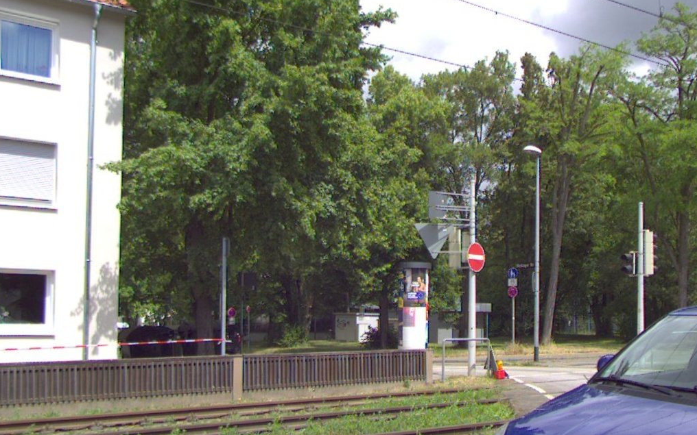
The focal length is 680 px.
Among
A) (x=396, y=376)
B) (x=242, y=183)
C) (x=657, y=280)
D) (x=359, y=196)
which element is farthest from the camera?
(x=657, y=280)

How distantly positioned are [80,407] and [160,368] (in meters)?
1.30

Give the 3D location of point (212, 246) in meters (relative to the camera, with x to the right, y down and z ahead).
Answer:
(-3.37, 0.71, 16.75)

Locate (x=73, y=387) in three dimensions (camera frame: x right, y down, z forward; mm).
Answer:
(-4037, 2386, 9715)

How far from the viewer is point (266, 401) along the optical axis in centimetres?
1031

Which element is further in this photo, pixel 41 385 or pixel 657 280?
pixel 657 280

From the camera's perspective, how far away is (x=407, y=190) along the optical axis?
3222cm

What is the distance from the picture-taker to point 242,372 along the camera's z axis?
36.3 ft

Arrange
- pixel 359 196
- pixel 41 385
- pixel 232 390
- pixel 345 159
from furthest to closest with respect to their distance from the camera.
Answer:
pixel 345 159, pixel 359 196, pixel 232 390, pixel 41 385

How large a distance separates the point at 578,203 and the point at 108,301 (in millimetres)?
28759

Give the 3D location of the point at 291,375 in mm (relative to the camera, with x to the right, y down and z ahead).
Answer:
(-1002, 2640, 11517)

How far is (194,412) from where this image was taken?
9736 millimetres

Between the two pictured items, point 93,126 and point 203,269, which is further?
point 203,269

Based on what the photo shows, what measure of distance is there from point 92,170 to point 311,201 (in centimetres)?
499

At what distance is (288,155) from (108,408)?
25.4 feet

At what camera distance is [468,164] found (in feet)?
147

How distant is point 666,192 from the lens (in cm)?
3104

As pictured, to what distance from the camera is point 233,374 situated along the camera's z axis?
11.0 metres

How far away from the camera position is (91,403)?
9.75 meters

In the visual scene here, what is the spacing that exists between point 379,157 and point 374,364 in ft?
20.9

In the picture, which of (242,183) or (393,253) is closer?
(242,183)

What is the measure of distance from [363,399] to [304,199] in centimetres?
562

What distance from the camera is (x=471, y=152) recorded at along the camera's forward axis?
119ft
